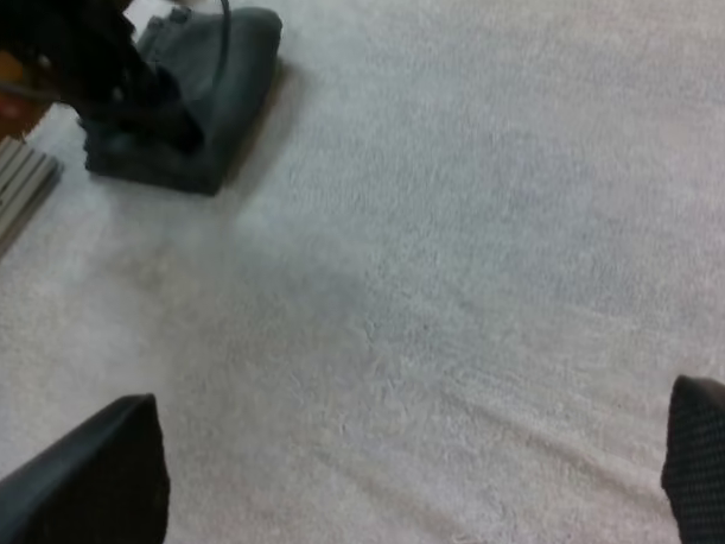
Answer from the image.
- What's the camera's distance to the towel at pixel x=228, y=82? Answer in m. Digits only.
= 0.583
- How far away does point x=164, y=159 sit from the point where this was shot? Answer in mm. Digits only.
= 580
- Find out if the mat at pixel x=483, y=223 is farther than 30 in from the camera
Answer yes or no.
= no
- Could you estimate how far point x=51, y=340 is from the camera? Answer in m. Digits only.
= 0.579
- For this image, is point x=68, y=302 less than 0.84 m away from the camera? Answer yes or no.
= yes
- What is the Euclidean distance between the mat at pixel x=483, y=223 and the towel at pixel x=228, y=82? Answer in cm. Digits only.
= 24.1
